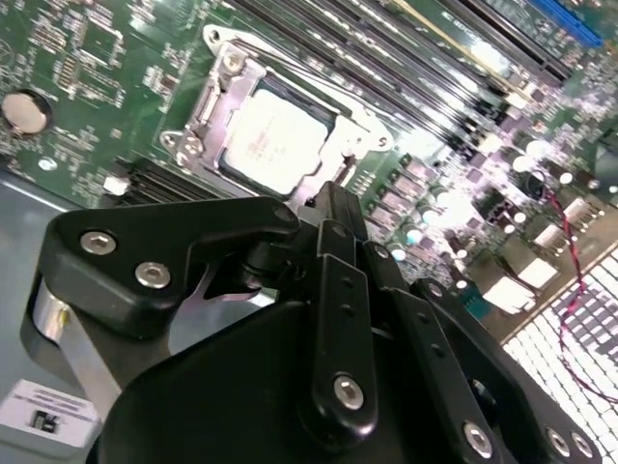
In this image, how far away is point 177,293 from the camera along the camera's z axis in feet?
0.241

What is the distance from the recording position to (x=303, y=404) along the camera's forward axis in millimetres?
63

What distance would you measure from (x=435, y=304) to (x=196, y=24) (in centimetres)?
15.7

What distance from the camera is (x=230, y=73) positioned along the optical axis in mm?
178

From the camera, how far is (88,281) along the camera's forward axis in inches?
2.69

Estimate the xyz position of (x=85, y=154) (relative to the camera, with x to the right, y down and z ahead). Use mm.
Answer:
(-119, -40, 204)

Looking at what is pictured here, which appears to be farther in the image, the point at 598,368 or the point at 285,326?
the point at 598,368

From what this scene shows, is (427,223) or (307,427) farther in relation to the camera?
(427,223)

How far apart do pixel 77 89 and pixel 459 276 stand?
232 mm

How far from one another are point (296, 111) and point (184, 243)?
117mm

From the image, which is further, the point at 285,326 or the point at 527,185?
the point at 527,185

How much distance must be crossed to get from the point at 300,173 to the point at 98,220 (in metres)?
0.130

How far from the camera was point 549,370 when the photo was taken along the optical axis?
0.186 m

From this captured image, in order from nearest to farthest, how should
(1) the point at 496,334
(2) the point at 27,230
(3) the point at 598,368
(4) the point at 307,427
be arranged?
1. (4) the point at 307,427
2. (3) the point at 598,368
3. (2) the point at 27,230
4. (1) the point at 496,334

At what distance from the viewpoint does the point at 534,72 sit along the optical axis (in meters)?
0.177

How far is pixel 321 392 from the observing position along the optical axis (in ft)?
0.204

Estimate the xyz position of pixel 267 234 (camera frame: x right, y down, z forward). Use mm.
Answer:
(-11, 2, 107)

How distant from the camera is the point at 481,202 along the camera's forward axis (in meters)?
0.215

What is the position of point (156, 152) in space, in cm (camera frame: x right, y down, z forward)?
(-8.0, -4.1, 20.3)

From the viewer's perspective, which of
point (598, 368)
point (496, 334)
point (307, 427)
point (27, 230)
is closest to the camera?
point (307, 427)

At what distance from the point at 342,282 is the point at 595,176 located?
18.1 centimetres

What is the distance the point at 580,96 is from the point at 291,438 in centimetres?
21.0

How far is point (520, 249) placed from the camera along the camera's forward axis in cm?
21.2
